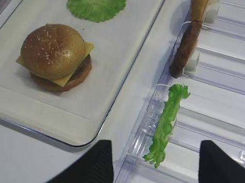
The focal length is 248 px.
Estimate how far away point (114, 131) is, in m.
0.38
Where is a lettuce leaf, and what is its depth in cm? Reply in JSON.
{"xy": [167, 120], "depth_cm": 28.1}
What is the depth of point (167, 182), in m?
0.34
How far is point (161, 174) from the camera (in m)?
0.35
